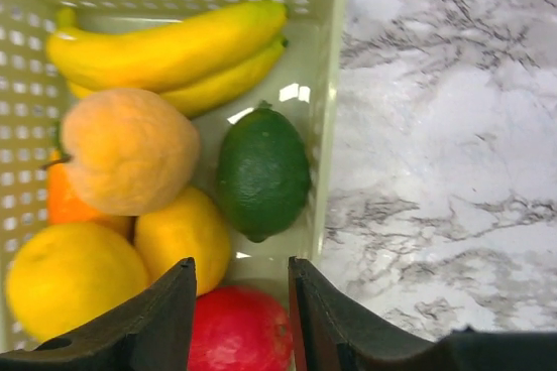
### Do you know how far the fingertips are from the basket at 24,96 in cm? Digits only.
21.1

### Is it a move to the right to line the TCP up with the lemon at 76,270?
No.

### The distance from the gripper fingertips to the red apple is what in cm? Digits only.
11.7

